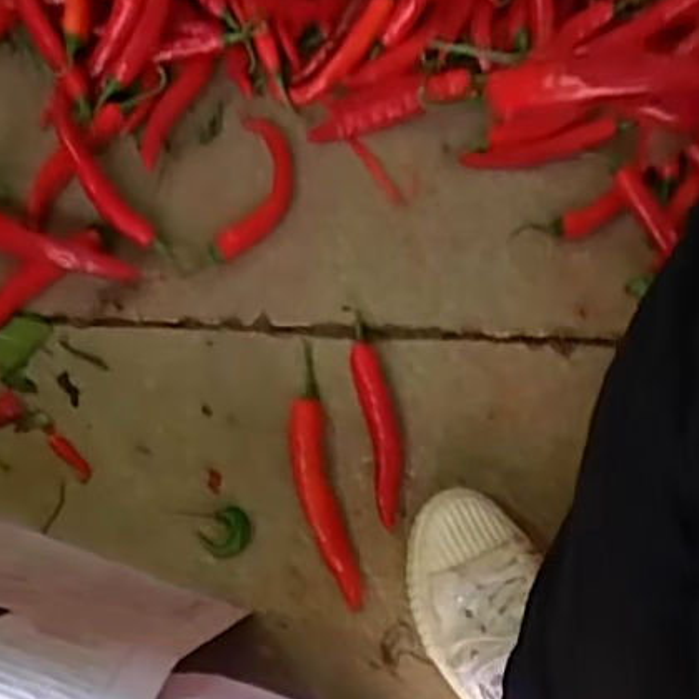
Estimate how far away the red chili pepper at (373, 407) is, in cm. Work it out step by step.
Edges: (354, 312), (396, 528)
Actual size ≈ 15.5 cm
Size in pixels = sqrt((396 - 354)^2 + (528 - 312)^2) = 220 px
Focal length ≈ 980 px
Depth = focal length * actual size / size in pixels = 980 * 15.5 / 220 = 69.0 cm
